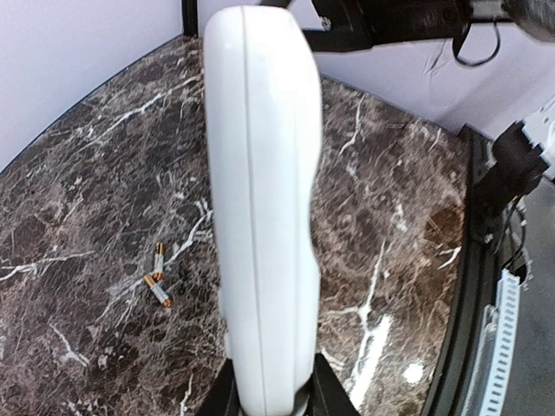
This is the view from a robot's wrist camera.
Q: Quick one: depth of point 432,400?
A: 252 mm
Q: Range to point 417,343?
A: 291 mm
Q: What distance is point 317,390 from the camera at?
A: 69 mm
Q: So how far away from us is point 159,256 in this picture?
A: 316 mm
